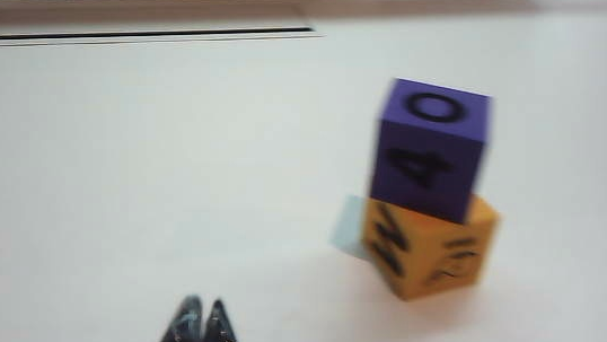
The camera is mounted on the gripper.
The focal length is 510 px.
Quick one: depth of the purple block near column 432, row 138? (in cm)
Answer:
The camera is separated from the purple block near column 432, row 138 by 24.9 centimeters.
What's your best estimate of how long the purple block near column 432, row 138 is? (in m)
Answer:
The span of the purple block near column 432, row 138 along its longest direction is 0.068 meters.
